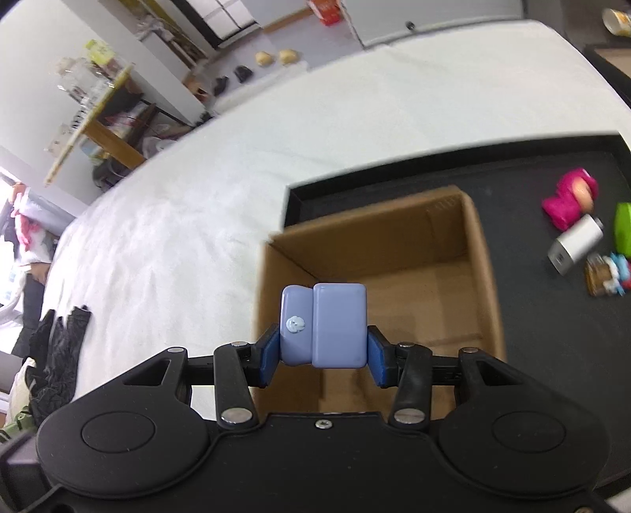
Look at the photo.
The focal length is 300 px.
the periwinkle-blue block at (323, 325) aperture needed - 1.4 inches.
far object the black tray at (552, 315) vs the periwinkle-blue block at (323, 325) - The black tray.
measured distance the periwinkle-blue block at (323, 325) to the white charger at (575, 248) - 7.6 inches.
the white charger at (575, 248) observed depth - 6.3 inches.
